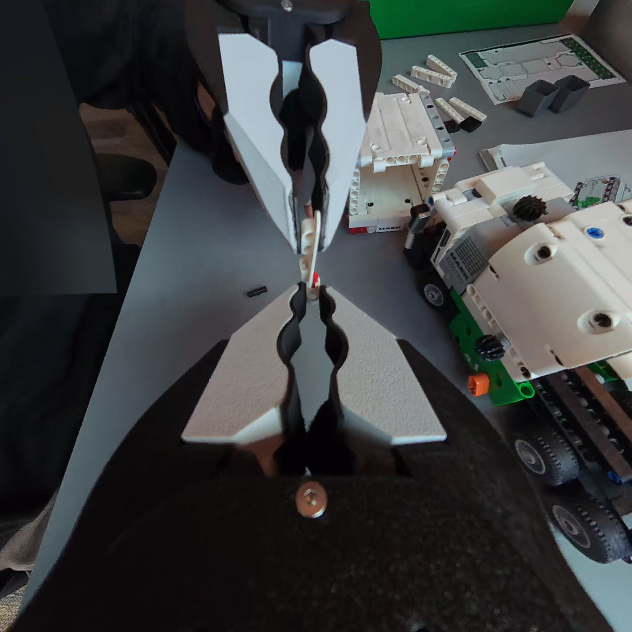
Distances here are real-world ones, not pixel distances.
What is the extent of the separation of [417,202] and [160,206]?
0.836ft

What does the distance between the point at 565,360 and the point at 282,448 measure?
152mm

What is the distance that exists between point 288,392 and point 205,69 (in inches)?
5.47

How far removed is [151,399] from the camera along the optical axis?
0.634 feet

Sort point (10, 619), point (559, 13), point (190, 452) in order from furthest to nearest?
point (10, 619), point (559, 13), point (190, 452)

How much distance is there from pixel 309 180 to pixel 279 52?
0.07 meters

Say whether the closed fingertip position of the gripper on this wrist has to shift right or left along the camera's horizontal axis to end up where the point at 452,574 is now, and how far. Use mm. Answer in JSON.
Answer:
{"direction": "right", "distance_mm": 22}

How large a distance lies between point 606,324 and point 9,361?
0.37 meters

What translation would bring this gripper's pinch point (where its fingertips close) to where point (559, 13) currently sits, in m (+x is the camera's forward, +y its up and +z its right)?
(0.193, 0.378, 0.318)

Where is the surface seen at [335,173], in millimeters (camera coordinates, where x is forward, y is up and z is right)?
(114, 61, 9)

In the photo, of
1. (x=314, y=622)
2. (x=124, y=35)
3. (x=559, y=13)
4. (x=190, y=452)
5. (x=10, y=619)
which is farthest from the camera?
(x=10, y=619)

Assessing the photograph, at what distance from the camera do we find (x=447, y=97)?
0.31 meters

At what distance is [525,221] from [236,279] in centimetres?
20.3

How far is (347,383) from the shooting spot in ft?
0.26

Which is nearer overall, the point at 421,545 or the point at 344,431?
the point at 421,545

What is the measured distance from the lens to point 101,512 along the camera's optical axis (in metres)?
0.05

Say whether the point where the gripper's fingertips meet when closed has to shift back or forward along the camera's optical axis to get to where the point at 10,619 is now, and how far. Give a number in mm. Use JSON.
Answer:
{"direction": "forward", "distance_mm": 554}

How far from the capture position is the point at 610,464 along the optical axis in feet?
0.42

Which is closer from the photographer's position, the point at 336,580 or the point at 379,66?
the point at 336,580

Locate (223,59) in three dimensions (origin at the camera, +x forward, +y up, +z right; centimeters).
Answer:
(11.6, 11.2, -4.0)

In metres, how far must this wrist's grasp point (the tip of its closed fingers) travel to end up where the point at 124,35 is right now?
0.29

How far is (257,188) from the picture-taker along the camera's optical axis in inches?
4.54

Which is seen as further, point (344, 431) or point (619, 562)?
point (619, 562)

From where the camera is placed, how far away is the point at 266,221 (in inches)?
10.04

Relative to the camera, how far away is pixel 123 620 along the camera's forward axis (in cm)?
3.7

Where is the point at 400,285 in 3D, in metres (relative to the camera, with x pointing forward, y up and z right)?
(0.215, 0.024, 0.069)

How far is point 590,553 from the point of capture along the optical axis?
126 millimetres
